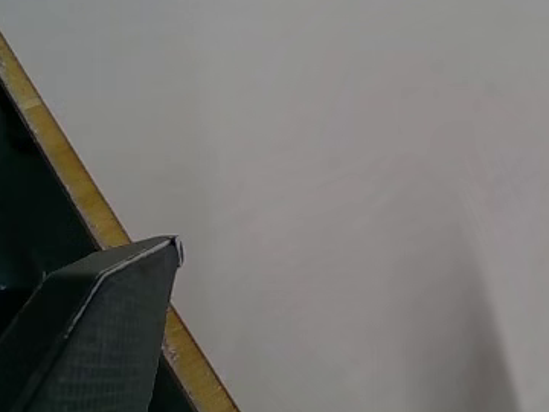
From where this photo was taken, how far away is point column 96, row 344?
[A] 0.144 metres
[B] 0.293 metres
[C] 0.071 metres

C

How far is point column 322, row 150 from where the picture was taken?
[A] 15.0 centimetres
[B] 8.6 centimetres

A

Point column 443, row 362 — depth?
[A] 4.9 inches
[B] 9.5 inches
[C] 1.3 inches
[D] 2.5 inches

A

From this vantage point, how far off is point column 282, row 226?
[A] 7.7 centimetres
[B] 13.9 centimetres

B

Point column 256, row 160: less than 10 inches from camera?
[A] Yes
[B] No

A

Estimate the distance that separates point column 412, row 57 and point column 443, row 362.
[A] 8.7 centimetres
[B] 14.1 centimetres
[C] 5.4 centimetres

A

